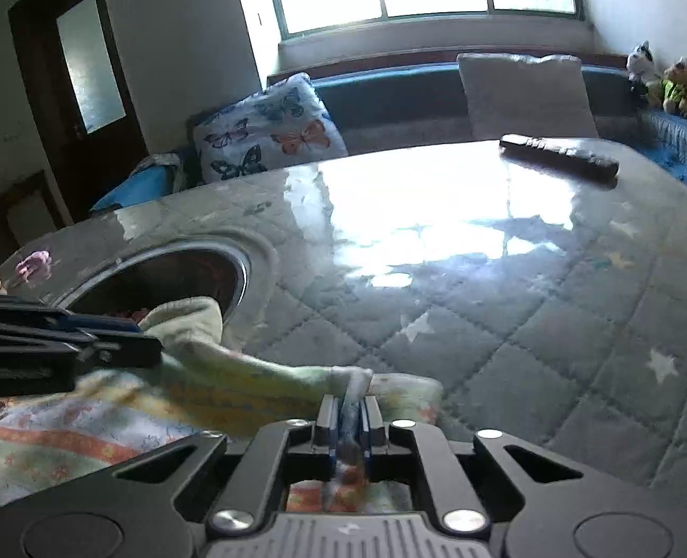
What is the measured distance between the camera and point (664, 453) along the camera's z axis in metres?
0.116

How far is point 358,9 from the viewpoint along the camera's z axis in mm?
2166

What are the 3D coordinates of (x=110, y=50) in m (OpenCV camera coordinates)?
(-1.342, -1.355, 1.705)

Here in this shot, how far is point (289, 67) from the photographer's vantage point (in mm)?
2255

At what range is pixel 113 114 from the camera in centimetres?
220.5

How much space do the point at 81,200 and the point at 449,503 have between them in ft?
10.047

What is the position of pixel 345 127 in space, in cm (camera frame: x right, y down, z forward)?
(0.9, -70.4, 173.2)

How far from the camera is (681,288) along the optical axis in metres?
0.197

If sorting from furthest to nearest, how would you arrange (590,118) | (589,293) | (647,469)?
(590,118)
(589,293)
(647,469)

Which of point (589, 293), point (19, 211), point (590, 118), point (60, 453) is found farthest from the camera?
point (19, 211)

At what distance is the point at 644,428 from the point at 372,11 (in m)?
2.743

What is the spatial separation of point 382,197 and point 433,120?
4.784 feet

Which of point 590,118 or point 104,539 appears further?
point 590,118

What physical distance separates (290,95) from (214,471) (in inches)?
68.81

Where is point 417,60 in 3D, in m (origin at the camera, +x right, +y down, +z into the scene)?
(0.394, -1.190, 1.872)

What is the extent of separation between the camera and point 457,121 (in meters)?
1.640

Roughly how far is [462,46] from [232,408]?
2.563 m

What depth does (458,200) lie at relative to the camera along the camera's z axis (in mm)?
363

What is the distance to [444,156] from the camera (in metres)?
0.491

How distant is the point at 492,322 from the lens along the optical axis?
0.697 feet

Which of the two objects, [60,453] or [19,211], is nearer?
[60,453]

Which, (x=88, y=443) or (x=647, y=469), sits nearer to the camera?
(x=647, y=469)

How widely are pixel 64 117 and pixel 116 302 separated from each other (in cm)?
280.8
